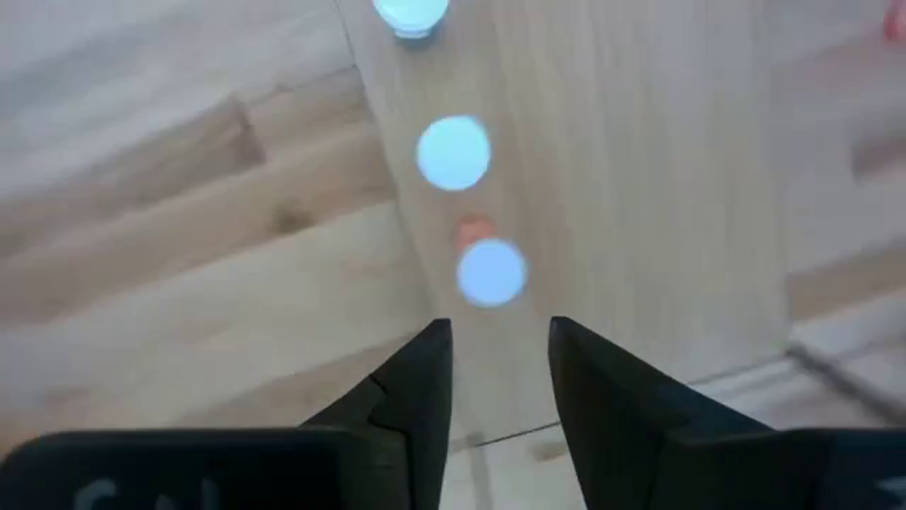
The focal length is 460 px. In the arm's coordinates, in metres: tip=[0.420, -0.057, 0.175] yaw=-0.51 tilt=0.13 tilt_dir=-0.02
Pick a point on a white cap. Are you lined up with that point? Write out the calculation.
White cap: at (491, 274)
Going straight down, the gripper lands at: (467, 263)
Error right in the image ≈ 0.009 m
Error up in the image ≈ -0.004 m
Image right, in the arm's axes = (cos(yaw), sin(yaw)) = (cos(-0.51), sin(-0.51)) = (0.873, -0.488)
Image up, in the arm's axes = (-sin(yaw), cos(yaw)) = (0.488, 0.873)
Move = error right × image right + error up × image up = 0.009 × (0.873, -0.488) + (-0.004) × (0.488, 0.873) = (0.006, -0.008) m
New position = tip + move = (0.420, -0.057) + (0.006, -0.008) = (0.426, -0.065) m
Distance to move = √(0.006² + (-0.008)²) = 0.010 m
Lined up (within 0.02 m)? 0.010 < 0.02, so yes
